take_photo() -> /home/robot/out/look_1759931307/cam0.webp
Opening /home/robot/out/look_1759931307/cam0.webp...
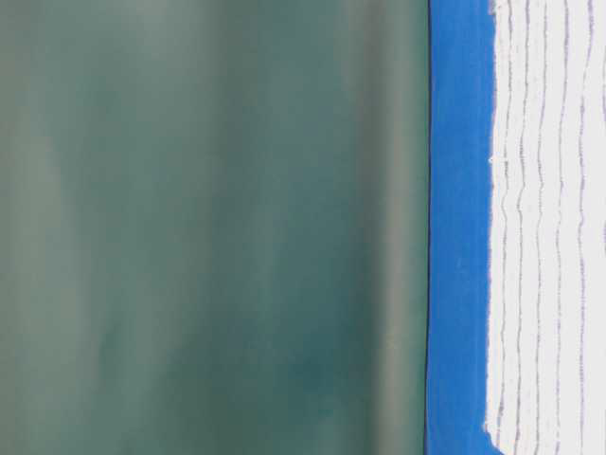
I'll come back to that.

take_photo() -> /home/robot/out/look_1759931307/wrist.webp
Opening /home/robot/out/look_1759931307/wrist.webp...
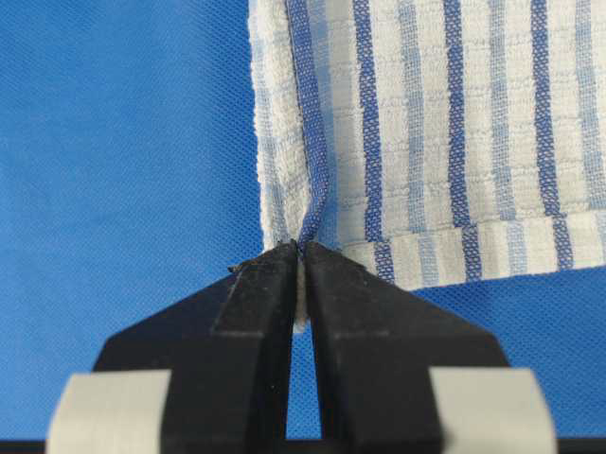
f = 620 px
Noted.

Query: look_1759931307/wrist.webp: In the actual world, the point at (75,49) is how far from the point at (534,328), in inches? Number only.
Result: 7.1
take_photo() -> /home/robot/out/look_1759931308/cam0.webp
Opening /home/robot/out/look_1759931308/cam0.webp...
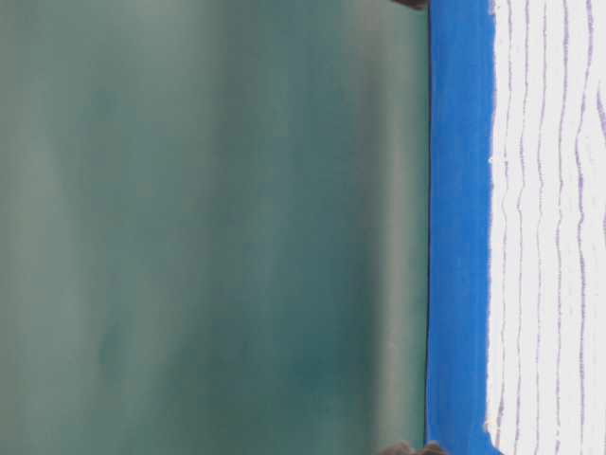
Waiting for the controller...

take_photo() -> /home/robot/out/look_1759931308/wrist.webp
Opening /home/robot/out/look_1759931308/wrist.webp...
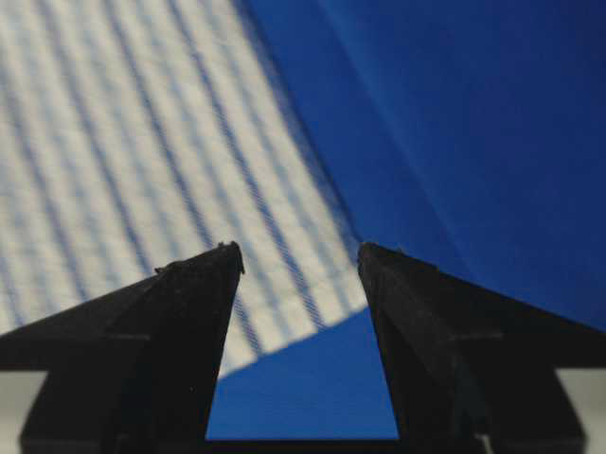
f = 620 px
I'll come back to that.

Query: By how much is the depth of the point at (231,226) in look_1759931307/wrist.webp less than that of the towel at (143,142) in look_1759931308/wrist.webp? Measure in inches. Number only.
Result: 2.5
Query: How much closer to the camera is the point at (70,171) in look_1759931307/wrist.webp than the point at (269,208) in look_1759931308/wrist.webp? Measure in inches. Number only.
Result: 1.8
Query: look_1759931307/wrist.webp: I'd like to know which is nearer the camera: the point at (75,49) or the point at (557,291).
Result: point at (557,291)
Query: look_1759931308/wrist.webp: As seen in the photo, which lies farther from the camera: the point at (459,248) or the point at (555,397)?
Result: point at (459,248)
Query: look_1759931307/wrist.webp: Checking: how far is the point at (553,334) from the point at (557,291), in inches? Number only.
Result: 0.5
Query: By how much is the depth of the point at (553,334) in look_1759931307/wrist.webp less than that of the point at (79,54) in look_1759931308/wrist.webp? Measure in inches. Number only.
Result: 3.7
